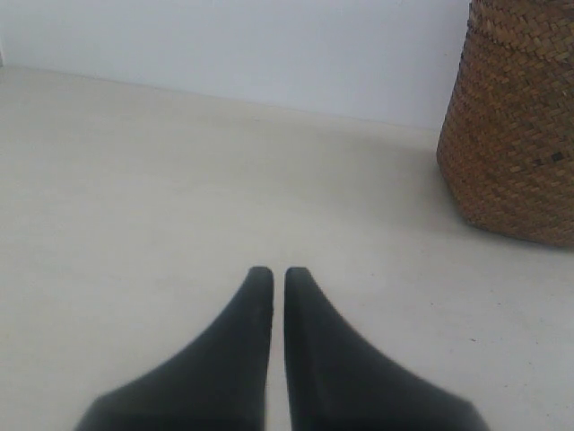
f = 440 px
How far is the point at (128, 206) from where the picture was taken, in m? 0.428
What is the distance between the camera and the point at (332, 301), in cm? 35.7
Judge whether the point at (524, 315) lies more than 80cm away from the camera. nope
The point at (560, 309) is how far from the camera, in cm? 37.9
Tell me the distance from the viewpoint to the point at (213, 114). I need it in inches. 24.5
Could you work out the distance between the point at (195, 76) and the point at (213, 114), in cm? 7.5
